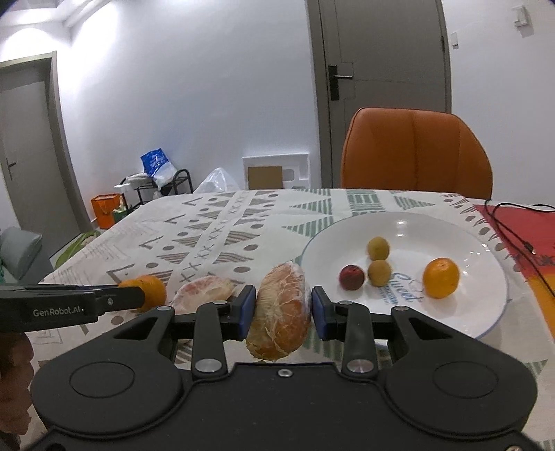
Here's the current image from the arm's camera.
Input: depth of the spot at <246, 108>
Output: About 1.57 metres.
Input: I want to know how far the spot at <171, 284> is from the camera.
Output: About 0.27 metres.
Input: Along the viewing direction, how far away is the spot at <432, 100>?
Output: About 1.29 metres.
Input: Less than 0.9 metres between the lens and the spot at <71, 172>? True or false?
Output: False.
